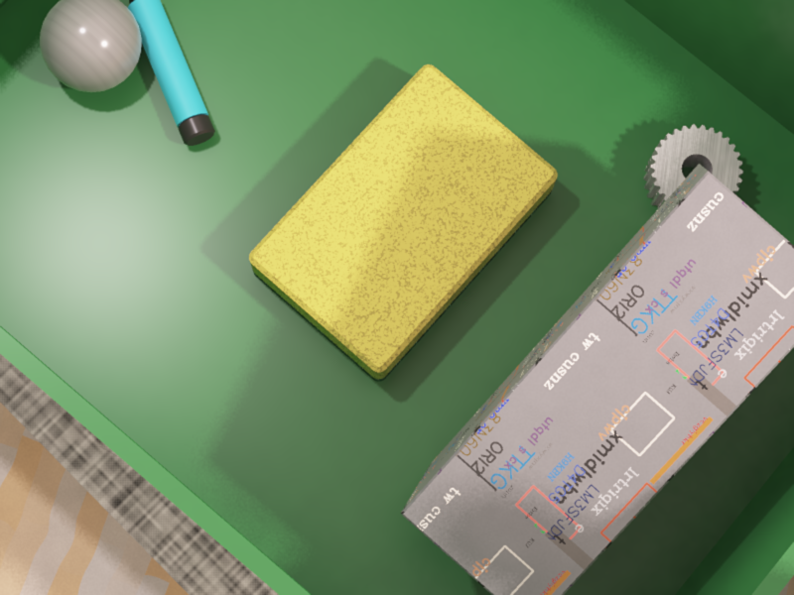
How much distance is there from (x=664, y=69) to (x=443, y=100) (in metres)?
0.11

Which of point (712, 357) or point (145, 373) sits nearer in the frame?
point (712, 357)

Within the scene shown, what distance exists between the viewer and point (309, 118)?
2.520 ft

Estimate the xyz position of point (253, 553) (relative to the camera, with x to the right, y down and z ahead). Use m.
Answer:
(-0.046, 0.083, 0.566)

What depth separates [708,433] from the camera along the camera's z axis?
0.62 metres

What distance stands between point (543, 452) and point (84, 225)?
24.2cm

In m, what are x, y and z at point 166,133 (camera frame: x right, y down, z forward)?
(-0.101, -0.072, 0.766)

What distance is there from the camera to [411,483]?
0.74m

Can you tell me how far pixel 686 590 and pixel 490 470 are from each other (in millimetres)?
126

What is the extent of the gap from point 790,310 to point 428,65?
0.682 ft

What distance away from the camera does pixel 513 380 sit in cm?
66.7

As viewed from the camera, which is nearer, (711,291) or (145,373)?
(711,291)

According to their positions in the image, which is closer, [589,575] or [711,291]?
[711,291]

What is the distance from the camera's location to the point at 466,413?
744 millimetres

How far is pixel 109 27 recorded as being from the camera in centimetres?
73.3

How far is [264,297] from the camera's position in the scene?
2.469 ft

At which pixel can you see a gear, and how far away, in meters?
(689,155), 0.746 meters

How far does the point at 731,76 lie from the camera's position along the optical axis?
76.6cm
